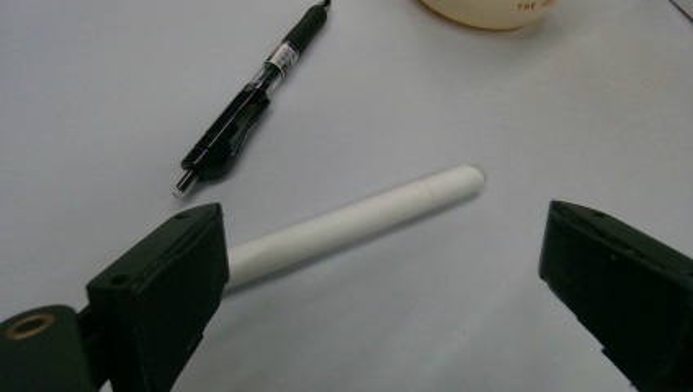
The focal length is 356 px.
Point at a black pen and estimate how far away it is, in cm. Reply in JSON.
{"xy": [252, 98], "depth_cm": 15.7}
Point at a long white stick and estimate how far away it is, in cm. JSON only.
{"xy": [355, 221], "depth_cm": 13.2}
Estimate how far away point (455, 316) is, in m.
0.126
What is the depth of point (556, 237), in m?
0.079
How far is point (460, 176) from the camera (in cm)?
14.6
